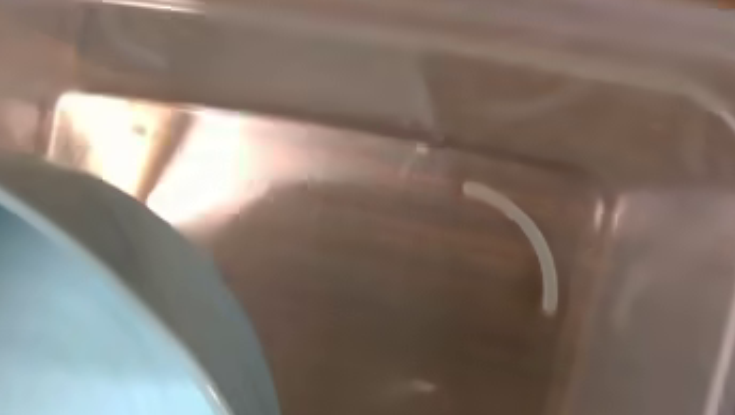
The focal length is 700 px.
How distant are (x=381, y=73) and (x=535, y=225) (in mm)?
57

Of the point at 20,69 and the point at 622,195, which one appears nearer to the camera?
the point at 622,195

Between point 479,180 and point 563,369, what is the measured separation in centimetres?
5.3

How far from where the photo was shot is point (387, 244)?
189 millimetres

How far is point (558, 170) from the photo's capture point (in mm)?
181

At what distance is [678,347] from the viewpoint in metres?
0.176

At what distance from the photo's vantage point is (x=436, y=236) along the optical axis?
18.7cm

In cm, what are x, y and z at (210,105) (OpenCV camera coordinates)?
(-4.5, -2.9, 19.8)

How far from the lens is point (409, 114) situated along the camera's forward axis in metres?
0.188

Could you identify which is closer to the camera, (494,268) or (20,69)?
(494,268)

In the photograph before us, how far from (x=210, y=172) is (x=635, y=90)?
11.4 cm

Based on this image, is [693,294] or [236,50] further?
[236,50]

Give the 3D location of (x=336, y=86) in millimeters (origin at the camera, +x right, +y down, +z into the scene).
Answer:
(-9, -33, 191)

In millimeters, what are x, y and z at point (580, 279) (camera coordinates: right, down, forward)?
(53, 18, 180)

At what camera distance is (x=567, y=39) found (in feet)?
0.593

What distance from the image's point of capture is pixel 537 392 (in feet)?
0.597

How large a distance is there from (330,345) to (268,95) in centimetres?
7.2

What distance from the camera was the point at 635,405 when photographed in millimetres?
177

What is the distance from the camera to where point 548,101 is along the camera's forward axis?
18.2 centimetres

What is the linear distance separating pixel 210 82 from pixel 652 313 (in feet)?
0.435
